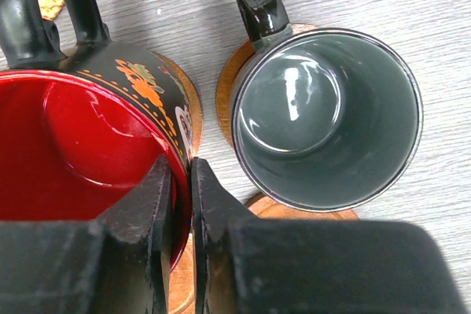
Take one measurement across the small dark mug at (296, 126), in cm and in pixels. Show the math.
Actual size ≈ 8.5 cm
Edge pixels: (262, 190), (348, 30)
Apparent size = √((348 − 262)² + (190 − 30)²) = 182 px
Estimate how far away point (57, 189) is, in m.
0.187
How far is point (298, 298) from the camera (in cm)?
3.0
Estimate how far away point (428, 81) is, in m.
0.246
